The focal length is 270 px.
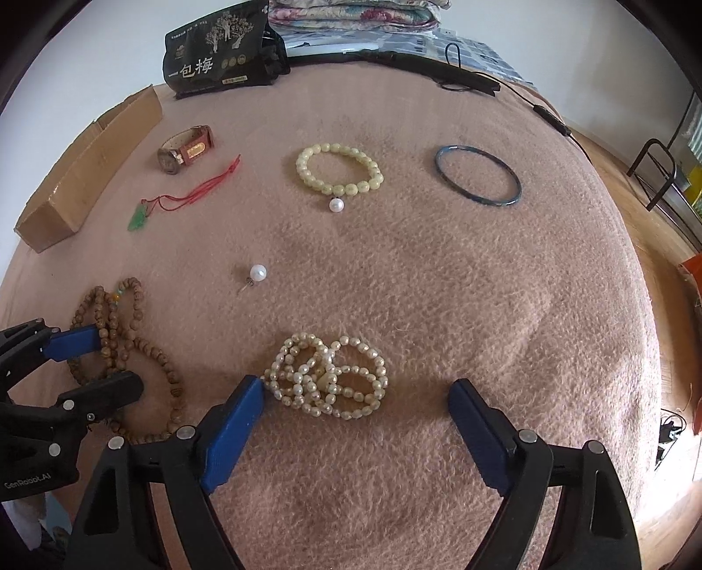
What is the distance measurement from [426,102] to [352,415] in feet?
1.017

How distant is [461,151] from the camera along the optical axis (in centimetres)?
18.2

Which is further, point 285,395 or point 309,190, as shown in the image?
point 309,190

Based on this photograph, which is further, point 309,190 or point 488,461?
point 309,190

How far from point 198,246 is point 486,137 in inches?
10.29

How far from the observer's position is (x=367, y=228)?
147 mm

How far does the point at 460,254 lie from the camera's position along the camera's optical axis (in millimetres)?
139

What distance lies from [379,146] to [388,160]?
0.021 m

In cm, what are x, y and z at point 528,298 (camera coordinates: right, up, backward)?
(9.8, 0.3, -12.7)

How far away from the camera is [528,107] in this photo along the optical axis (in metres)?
0.260

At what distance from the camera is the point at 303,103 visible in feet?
0.746

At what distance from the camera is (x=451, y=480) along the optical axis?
93 mm

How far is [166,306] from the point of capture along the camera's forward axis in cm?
12.9

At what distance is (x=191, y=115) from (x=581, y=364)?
1.560ft

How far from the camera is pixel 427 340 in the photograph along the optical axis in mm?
120

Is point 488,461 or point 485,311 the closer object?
point 488,461

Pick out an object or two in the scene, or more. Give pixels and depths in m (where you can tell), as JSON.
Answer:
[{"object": "bunched pearl strand", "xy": [327, 376]}, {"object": "dark bangle", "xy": [478, 175]}, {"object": "pearl stud", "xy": [256, 273], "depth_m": 0.131}, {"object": "cream bead bracelet", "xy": [338, 171]}]

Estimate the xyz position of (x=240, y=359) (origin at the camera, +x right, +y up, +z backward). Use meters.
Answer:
(-0.053, -0.026, -0.118)
